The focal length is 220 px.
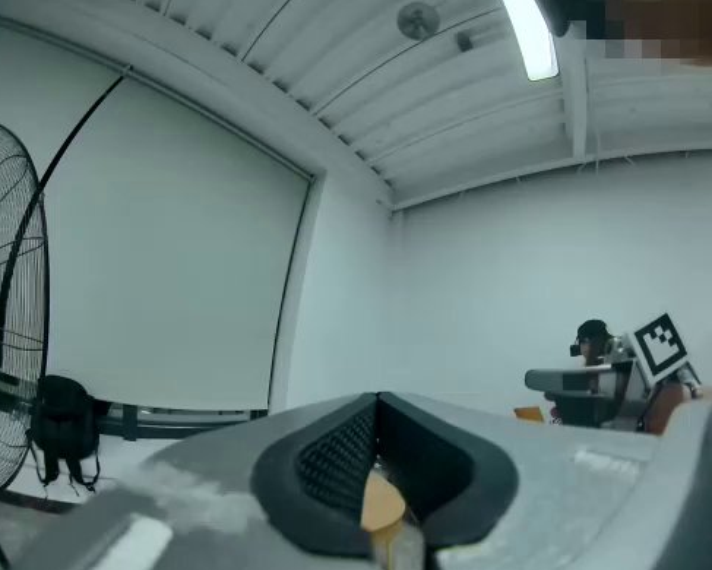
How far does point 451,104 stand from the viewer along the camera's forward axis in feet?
4.27

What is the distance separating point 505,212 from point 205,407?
2.79m

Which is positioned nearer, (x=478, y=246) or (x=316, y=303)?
(x=316, y=303)

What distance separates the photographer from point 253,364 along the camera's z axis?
1.42 metres

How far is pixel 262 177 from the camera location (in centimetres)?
156.6

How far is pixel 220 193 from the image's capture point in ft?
4.33

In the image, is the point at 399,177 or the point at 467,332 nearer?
the point at 467,332

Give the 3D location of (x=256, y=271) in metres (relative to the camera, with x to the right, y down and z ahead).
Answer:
(-0.710, -0.096, 1.504)

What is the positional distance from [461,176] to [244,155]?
1.94 metres

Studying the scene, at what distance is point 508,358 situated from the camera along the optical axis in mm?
1465

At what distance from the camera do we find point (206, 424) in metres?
1.28

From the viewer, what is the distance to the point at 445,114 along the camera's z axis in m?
1.40

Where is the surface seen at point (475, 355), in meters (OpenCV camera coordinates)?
(0.981, 0.594, 1.631)

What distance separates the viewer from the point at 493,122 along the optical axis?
4.381 ft

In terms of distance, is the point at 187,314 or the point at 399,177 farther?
the point at 399,177

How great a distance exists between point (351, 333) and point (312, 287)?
555mm

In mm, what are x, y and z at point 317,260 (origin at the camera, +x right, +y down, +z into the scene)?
(-292, -184, 1671)

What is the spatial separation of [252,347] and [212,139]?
4.970ft

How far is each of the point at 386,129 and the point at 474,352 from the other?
2.05m

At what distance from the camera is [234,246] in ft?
4.58

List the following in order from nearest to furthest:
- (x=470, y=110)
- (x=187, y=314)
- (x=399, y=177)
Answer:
(x=187, y=314), (x=470, y=110), (x=399, y=177)

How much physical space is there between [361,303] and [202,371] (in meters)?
1.35

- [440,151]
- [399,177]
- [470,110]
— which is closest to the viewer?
[470,110]
